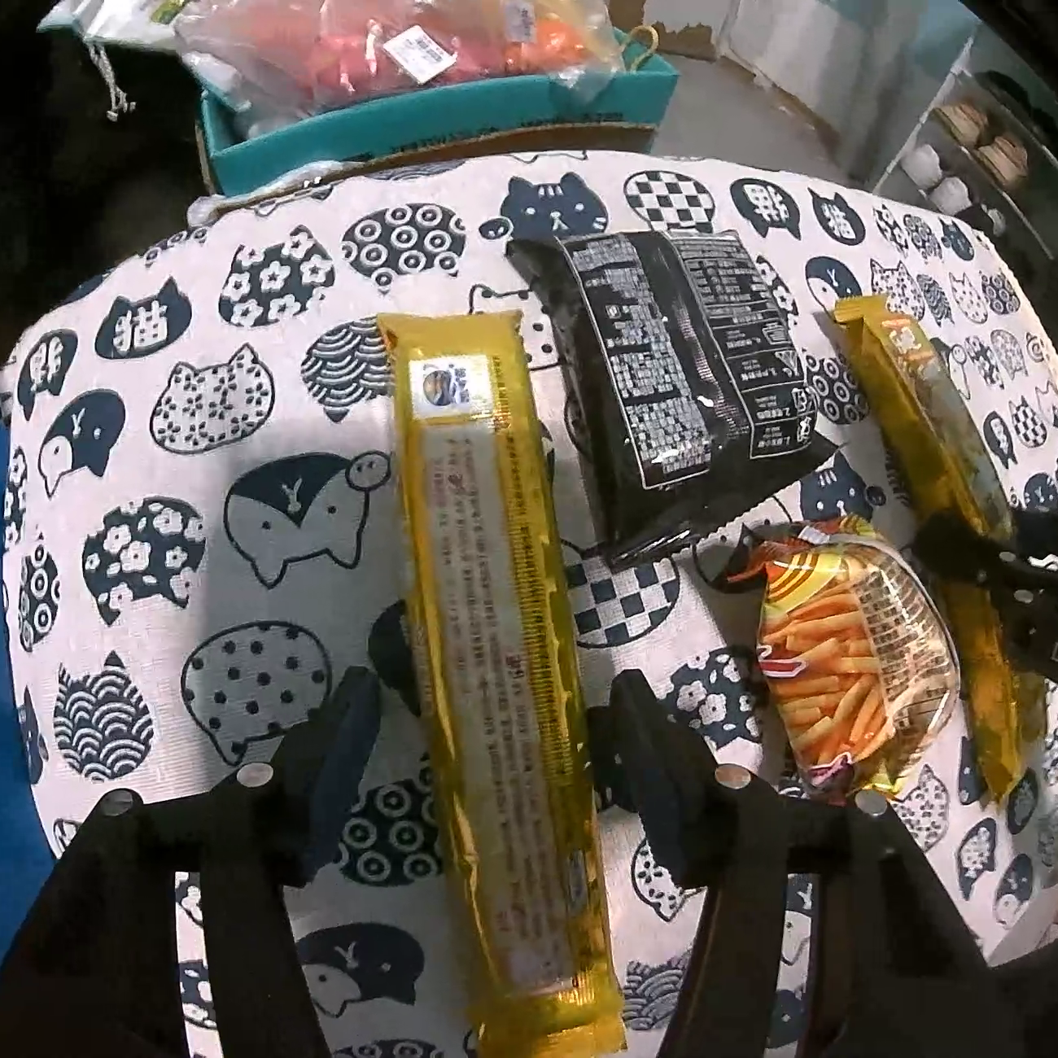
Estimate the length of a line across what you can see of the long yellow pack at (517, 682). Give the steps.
Real span ≈ 3.6 cm
Endpoints: (422, 695), (578, 674)
Span in pixels = √((578 - 422)² + (695 - 674)²) = 157 px
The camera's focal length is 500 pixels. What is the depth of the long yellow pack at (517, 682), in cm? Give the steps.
Distance from the camera = focal length · real span / span in pixels = 500 · 3.6 / 157 = 11.5 cm
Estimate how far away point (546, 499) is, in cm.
12.0
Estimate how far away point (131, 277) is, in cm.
13.2
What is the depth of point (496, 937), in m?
0.09
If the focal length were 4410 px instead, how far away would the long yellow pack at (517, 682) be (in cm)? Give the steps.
Distance from the camera = focal length · real span / span in pixels = 4410 · 3.6 / 157 = 101.1 cm
